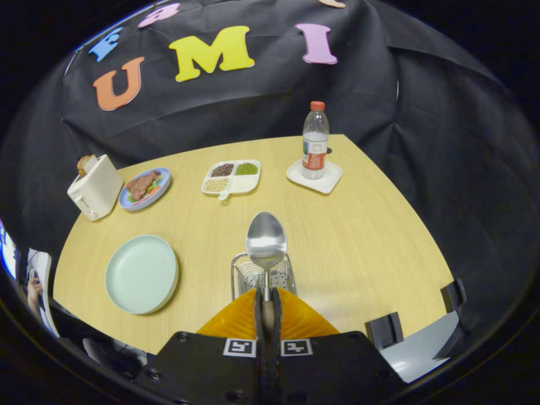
the pale green plate located at [141, 273] vs the metal spoon located at [266, 244], which is further away
[A] the metal spoon [B] the pale green plate
Answer: B
quick q: point [277, 97] farther from cam than the wooden table located at [361, 251]?
[A] Yes [B] No
Answer: A
Compare point [153, 178] with point [342, 306]: which one is closer to the camera?
[A] point [153, 178] [B] point [342, 306]
Answer: B
